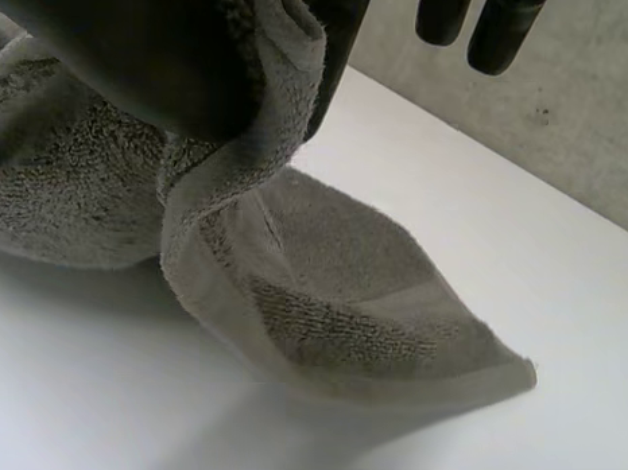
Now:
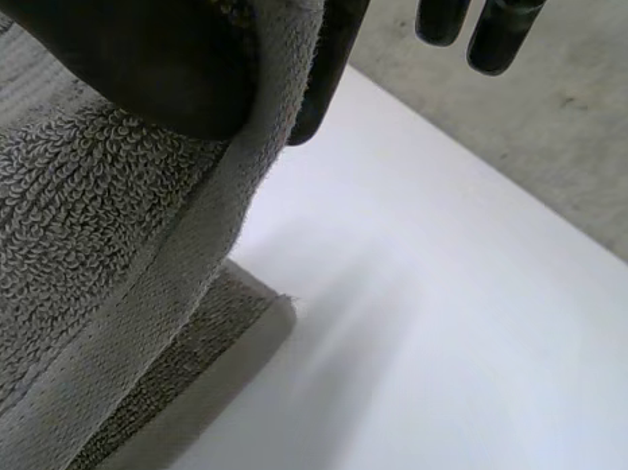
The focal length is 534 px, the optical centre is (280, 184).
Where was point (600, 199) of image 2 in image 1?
out of view
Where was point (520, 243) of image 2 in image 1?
out of view
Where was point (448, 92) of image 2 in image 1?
[596, 173]
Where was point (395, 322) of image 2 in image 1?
[593, 413]
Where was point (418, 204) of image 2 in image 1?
[587, 290]
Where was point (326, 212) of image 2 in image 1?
[508, 304]
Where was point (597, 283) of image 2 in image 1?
out of view
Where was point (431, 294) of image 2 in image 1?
[621, 383]
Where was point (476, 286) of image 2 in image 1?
out of view
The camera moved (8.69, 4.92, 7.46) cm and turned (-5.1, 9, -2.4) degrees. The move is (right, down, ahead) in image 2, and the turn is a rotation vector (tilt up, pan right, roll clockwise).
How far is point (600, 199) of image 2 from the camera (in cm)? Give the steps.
Match in image 1: out of view, so can't triangulate
Depth ≈ 57.6 cm
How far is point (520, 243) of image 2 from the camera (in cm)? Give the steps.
Match in image 1: out of view, so can't triangulate
Depth ≈ 52.8 cm
